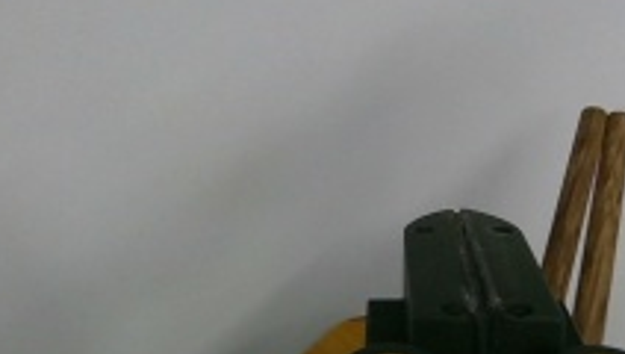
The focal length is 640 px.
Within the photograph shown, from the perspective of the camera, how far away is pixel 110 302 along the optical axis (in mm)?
163

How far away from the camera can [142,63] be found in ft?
0.62

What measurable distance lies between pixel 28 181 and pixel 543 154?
13.6 centimetres

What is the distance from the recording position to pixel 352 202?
166 mm

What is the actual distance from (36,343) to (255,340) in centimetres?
5.2

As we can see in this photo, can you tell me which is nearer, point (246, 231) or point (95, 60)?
point (246, 231)

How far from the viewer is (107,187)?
175 millimetres

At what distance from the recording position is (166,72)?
0.612ft

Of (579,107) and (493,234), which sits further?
(579,107)

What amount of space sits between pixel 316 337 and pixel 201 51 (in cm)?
8.7

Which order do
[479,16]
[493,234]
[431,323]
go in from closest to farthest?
1. [431,323]
2. [493,234]
3. [479,16]

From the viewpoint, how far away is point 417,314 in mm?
78

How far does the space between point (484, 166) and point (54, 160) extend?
0.373 feet

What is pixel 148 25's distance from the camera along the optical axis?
7.60 inches

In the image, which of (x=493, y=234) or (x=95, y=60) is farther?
(x=95, y=60)

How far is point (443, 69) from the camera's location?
0.18m

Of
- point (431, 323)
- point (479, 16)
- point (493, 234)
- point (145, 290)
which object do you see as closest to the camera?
point (431, 323)

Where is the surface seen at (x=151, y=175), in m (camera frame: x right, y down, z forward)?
(-0.041, 0.000, 0.175)

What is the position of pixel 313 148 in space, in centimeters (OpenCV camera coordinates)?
(0.1, -0.7, 17.3)

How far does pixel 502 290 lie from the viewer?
8.1cm

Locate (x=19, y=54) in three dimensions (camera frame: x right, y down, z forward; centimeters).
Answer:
(-8.0, -3.4, 19.3)
